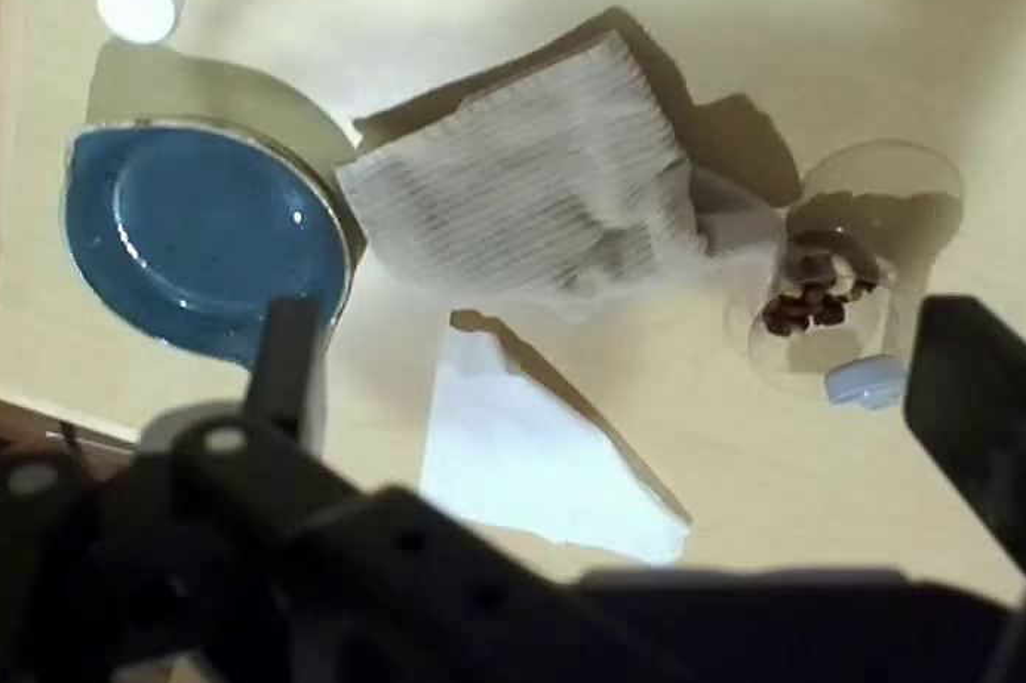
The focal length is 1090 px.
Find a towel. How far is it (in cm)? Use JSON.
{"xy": [541, 202], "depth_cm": 60.7}
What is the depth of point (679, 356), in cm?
69.5
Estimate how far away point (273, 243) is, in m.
0.679
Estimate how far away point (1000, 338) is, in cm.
14.1
